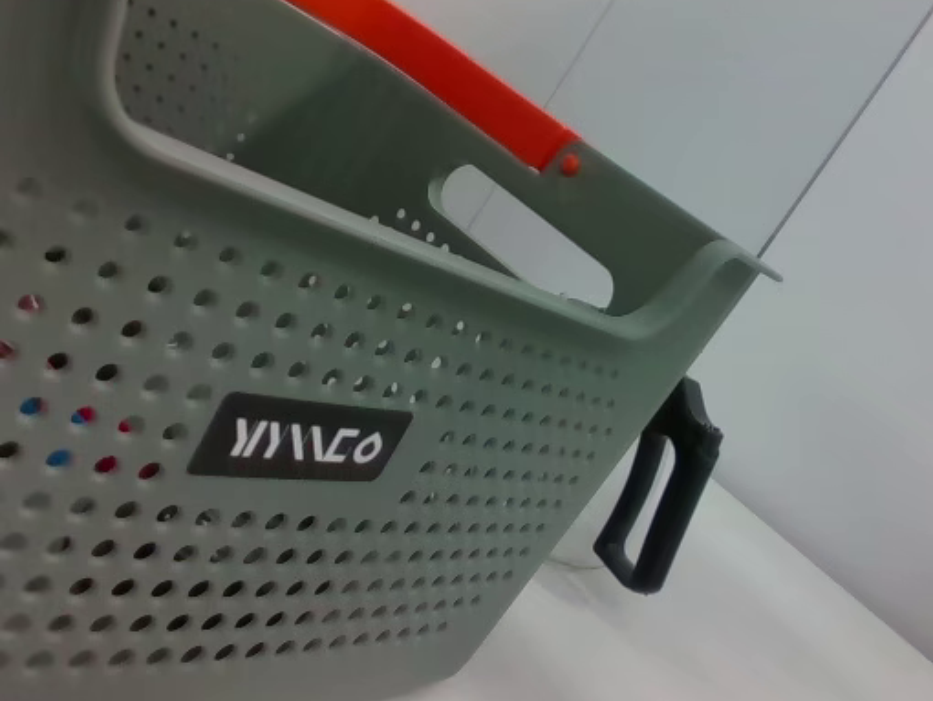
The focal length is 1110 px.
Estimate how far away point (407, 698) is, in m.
0.388
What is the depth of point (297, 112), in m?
0.501
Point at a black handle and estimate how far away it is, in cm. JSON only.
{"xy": [681, 423], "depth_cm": 54.8}
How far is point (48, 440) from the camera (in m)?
0.213
